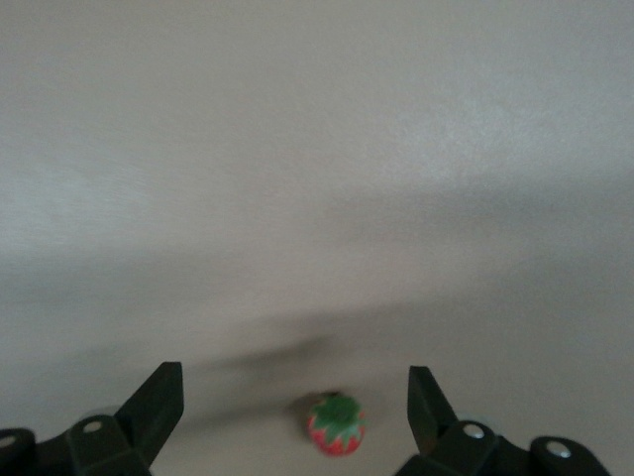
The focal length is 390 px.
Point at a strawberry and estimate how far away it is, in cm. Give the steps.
Position in the image: (337, 423)
Edge pixels: (307, 426), (362, 422)
Size in pixels = sqrt((362 - 307)**2 + (426 - 422)**2) = 55 px
Actual size ~ 3.0 cm
Depth = focal length * actual size / size in pixels = 390 * 3.0 / 55 = 21.3 cm
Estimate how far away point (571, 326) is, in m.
0.234
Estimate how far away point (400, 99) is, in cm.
21.2
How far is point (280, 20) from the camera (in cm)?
20.2
